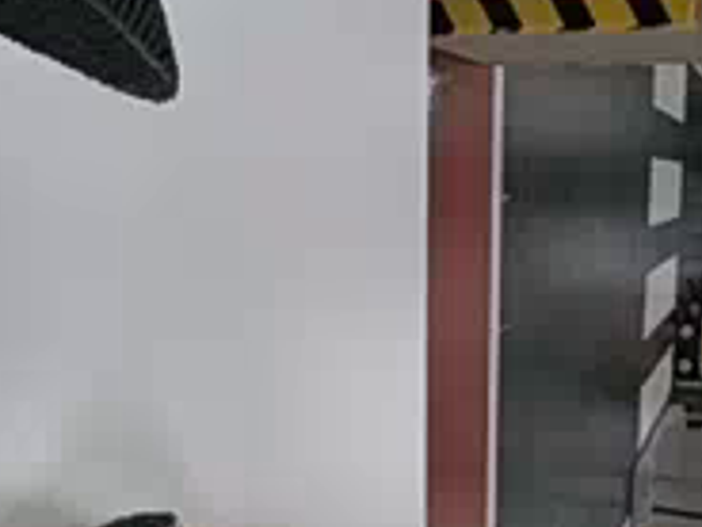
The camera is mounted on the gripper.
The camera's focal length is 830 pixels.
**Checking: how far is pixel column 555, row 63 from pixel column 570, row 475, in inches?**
In the real scene, pixel column 555, row 63 and pixel column 570, row 475 are separated by 99.9 in, point to point.

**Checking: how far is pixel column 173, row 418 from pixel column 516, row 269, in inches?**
In the real scene, pixel column 173, row 418 and pixel column 516, row 269 are separated by 122.4 in, point to point.

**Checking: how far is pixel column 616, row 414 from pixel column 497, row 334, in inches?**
In the real scene, pixel column 616, row 414 and pixel column 497, row 334 are separated by 109.2 in, point to point.

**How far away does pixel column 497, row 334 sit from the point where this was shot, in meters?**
Pixel column 497, row 334 has a depth from the camera of 3.165 m.

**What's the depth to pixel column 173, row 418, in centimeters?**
In this image, the depth of pixel column 173, row 418 is roughly 36.1 cm.

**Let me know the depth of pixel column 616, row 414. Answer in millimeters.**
The depth of pixel column 616, row 414 is 5508 mm.

